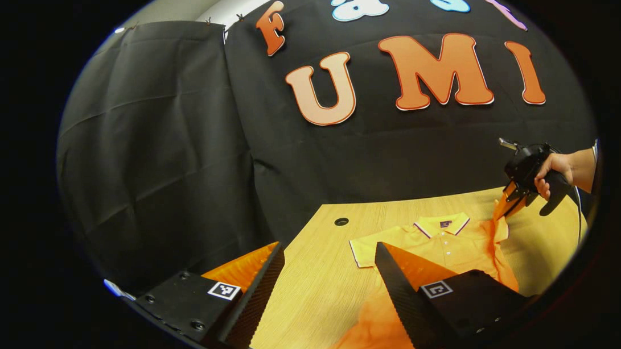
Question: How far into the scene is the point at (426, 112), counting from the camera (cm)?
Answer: ~51.3cm

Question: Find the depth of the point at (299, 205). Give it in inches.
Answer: ~35.4in

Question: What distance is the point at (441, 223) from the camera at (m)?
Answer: ~0.463m

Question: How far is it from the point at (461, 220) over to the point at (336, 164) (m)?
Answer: ~0.556m

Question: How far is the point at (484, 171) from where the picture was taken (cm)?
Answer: ~47.9cm

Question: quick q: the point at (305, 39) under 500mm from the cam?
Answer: No

